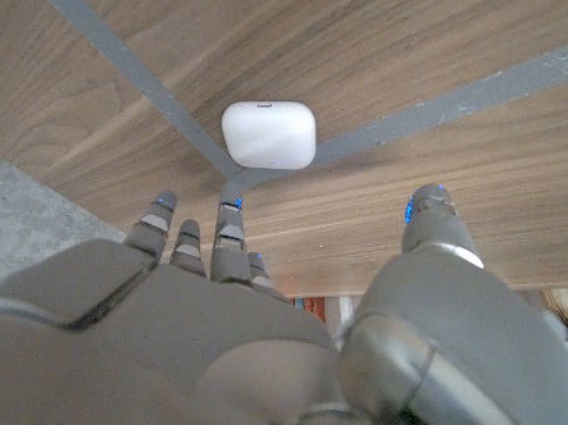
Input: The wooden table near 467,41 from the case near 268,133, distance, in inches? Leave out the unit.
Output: 4.1
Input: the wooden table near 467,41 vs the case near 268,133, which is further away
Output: case
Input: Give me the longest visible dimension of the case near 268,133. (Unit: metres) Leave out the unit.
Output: 0.058
